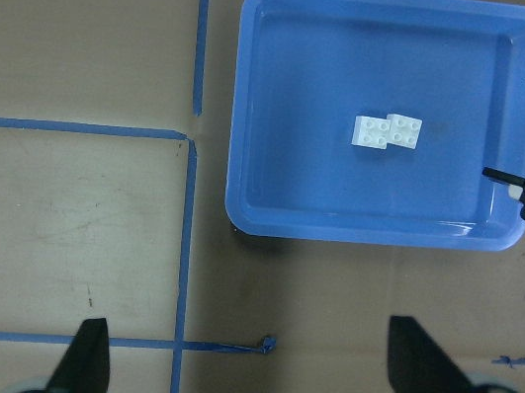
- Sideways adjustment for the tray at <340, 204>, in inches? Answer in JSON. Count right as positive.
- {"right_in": 5.0}
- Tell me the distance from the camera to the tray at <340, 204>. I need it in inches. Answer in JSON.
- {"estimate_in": 20.5}
